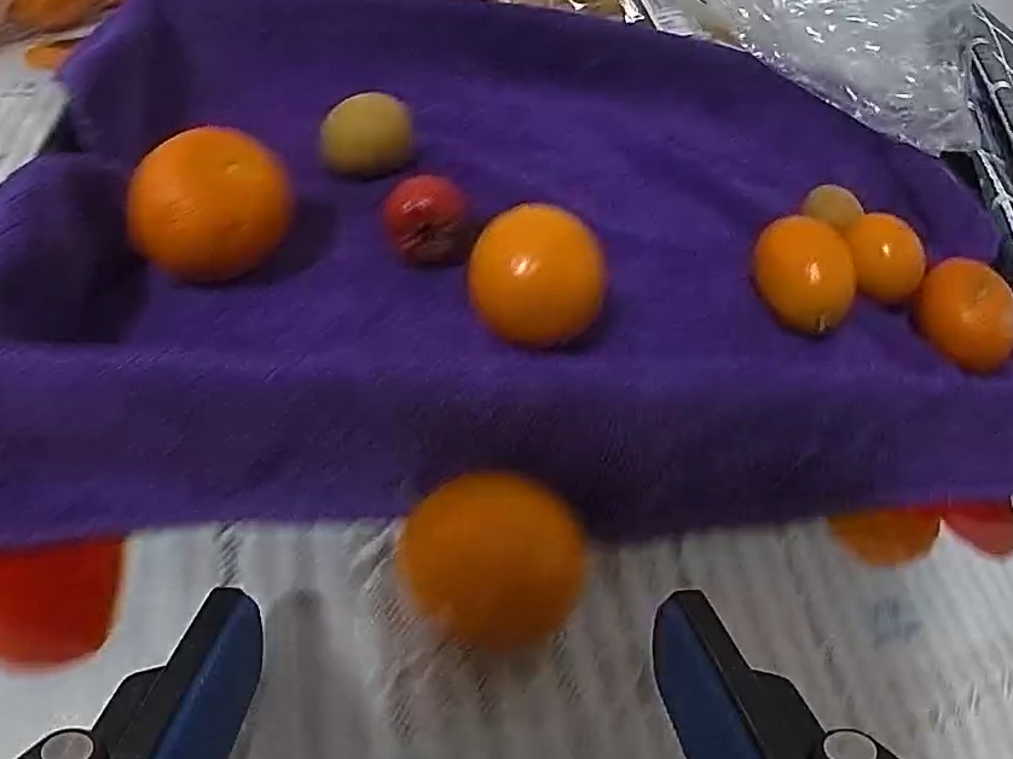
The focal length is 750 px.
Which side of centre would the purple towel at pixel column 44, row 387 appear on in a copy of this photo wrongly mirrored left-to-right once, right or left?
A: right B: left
A
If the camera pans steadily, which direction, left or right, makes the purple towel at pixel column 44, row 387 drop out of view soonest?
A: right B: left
A
